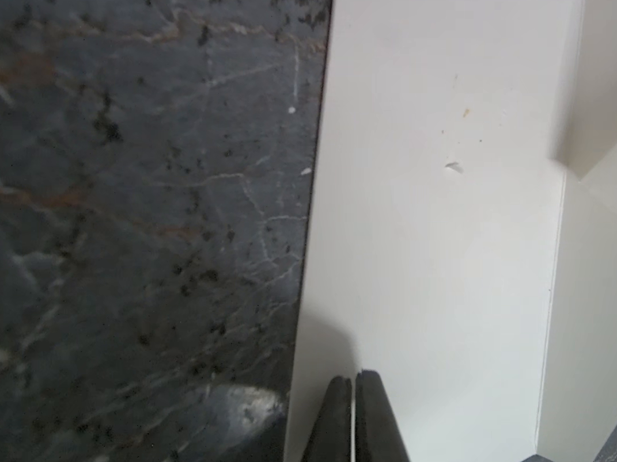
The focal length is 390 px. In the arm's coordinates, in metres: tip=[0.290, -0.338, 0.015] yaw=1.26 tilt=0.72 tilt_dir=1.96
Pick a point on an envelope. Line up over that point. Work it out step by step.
Envelope: at (429, 153)
Where the gripper would land: (340, 395)
Gap right in the picture ≈ 0.025 m
Gap up in the picture ≈ 0.057 m
Picture right, in the arm's axes = (cos(yaw), sin(yaw)) = (cos(1.26), sin(1.26)) = (0.306, 0.952)
Picture up, in the arm's axes = (-sin(yaw), cos(yaw)) = (-0.952, 0.306)
Move = gap right * picture right + gap up * picture up = 0.025 * (0.306, 0.952) + 0.057 * (-0.952, 0.306) = (-0.047, 0.041) m
New position = tip + move = (0.290, -0.338) + (-0.047, 0.041) = (0.243, -0.297) m
Length of the move = sqrt((-0.047)^2 + 0.041^2) = 0.062 m
Lined up before moving (within 0.02 m)? 0.062 >= 0.02, so no
